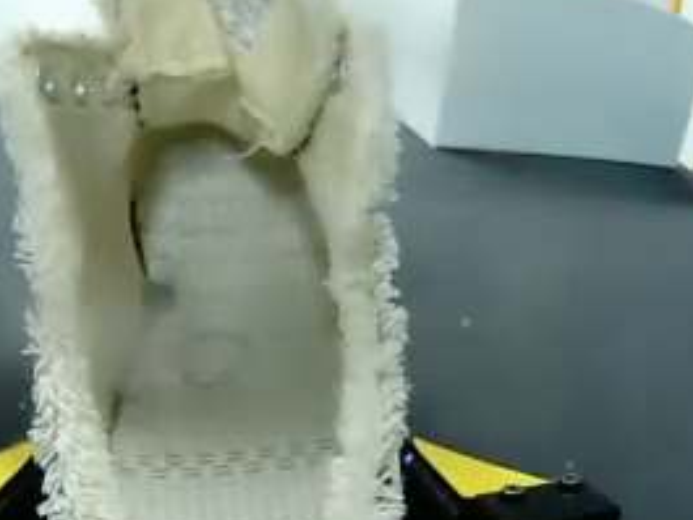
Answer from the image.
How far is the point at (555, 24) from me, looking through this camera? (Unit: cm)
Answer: Approx. 35.7 centimeters
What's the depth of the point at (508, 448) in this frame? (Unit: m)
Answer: Approx. 0.157 meters
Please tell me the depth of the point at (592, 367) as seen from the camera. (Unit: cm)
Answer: Approx. 19.7 centimeters
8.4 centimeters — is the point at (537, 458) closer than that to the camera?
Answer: Nope
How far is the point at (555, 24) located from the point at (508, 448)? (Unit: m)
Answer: Approx. 0.318 meters
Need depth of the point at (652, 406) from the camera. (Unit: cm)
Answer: Approx. 18.1 centimeters
